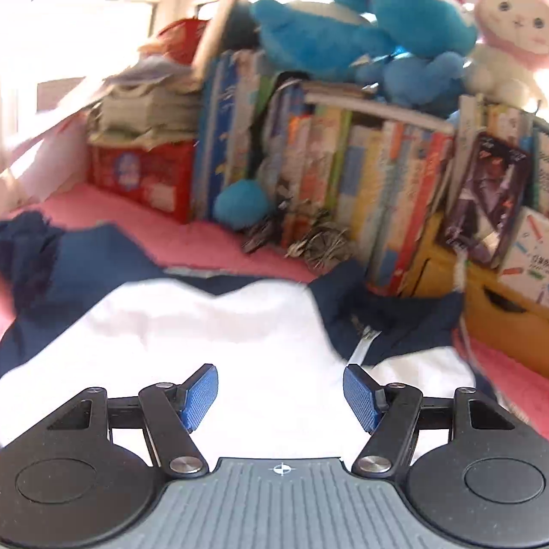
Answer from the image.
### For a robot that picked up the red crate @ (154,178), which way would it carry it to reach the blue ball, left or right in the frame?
right

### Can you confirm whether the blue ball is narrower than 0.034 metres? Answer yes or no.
no

